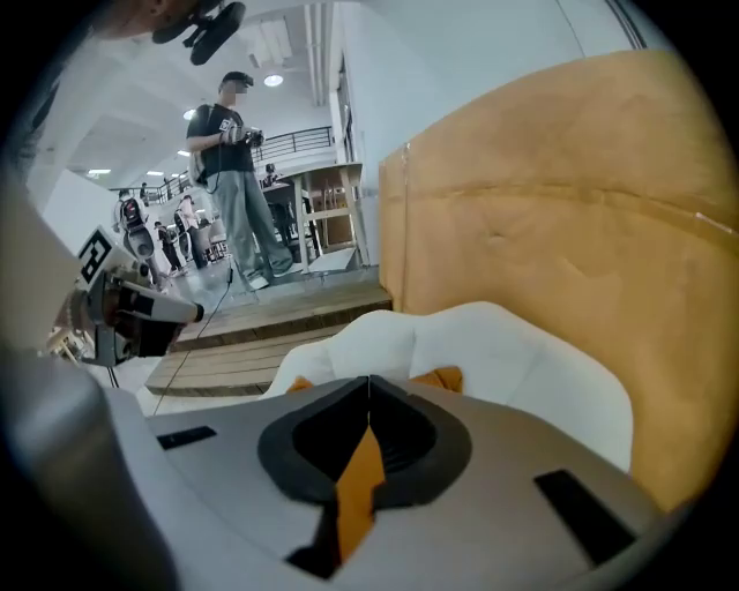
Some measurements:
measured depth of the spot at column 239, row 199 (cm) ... 94
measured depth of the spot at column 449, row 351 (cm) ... 30
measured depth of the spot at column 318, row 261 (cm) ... 162
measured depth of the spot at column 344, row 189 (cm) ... 110
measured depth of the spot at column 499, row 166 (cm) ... 27
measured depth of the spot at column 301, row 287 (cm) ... 124
